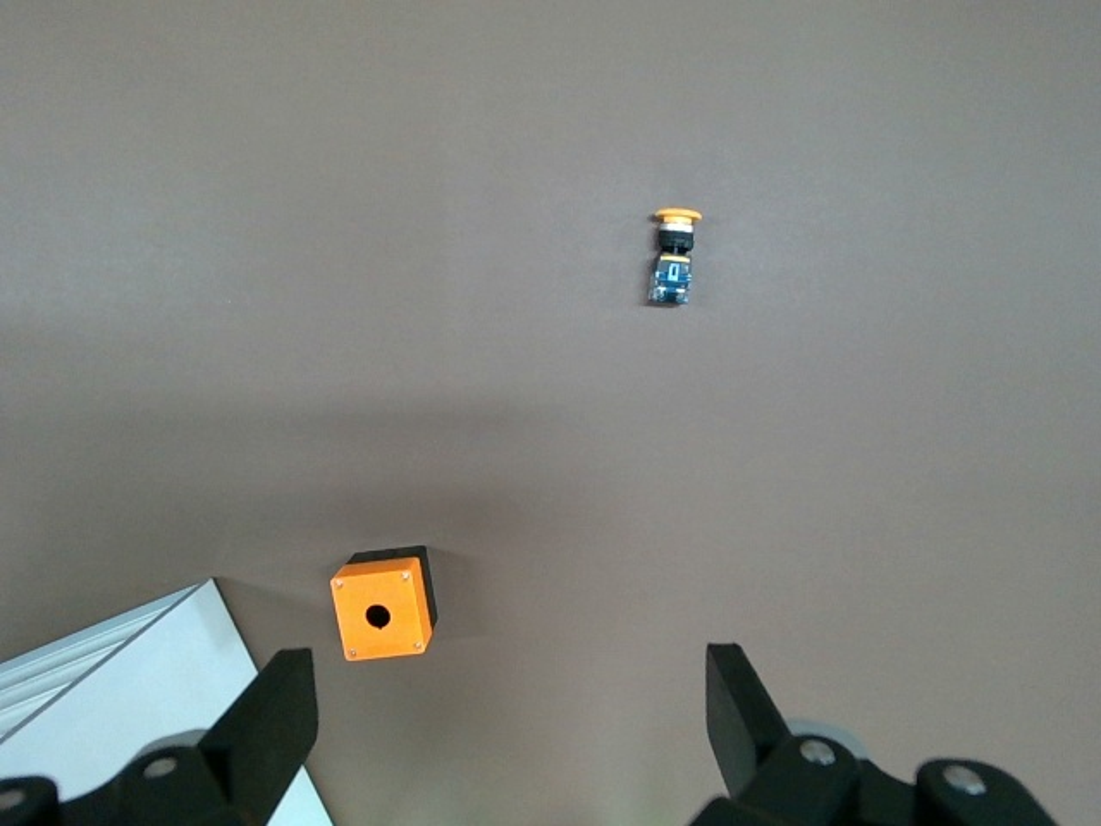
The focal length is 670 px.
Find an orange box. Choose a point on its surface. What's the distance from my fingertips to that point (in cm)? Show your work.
Where the fingertips would meet: at (510, 658), depth ~ 16.4 cm
Orange box: at (384, 601), depth ~ 57.5 cm
Forward = object depth - fingertip depth = 57.5 - 16.4 = 41.1 cm
Right of the fingertips ~ -13.6 cm
Down from the fingertips ~ 10.1 cm
Distance = sqrt(forward**2 + right**2 + down**2) = sqrt(41.1**2 + (-13.6)**2 + 10.1**2) = 44.5 cm
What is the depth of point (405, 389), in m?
0.608
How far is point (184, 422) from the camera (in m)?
0.618
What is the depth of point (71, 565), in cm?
64.2
